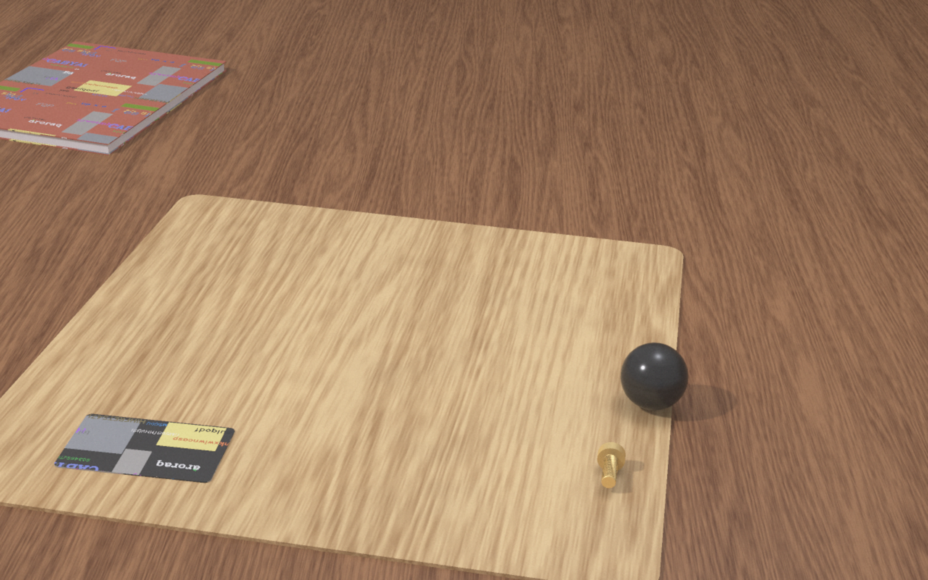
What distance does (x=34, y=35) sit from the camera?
1.440 meters

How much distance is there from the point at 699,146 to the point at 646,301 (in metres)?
0.316

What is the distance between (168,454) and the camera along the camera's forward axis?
30.48 inches

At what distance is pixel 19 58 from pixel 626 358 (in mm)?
798

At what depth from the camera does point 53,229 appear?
1031 mm

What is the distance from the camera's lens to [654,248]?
3.420ft

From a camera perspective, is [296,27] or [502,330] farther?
[296,27]

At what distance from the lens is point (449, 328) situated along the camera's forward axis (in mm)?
918

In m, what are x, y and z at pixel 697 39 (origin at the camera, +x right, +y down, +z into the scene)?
(0.252, -0.270, 1.530)

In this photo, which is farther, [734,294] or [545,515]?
[734,294]

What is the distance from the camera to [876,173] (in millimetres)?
1201

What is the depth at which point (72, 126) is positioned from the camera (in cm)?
118.9

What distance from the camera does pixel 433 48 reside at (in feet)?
4.791

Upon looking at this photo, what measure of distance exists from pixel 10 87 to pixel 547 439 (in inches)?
27.51

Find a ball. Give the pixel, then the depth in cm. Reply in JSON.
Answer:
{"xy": [654, 376], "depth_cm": 81.5}

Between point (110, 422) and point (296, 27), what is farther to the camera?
point (296, 27)

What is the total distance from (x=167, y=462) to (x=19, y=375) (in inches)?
5.41

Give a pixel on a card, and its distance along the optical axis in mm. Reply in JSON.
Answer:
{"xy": [146, 448], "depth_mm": 778}

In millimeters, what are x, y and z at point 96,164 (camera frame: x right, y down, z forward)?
(-295, -101, 1143)
